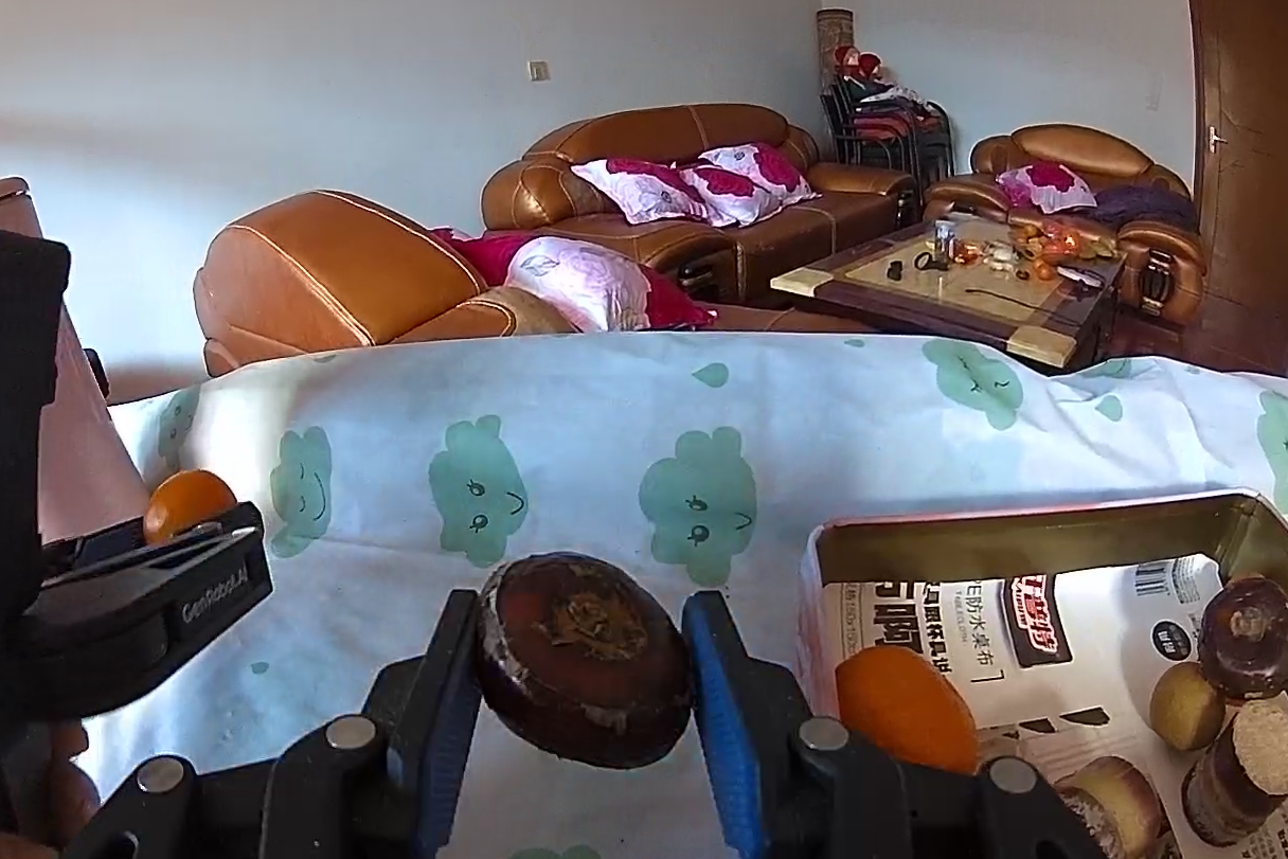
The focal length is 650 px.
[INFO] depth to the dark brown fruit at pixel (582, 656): 3.9 inches
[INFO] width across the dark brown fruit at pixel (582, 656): 1.4 inches
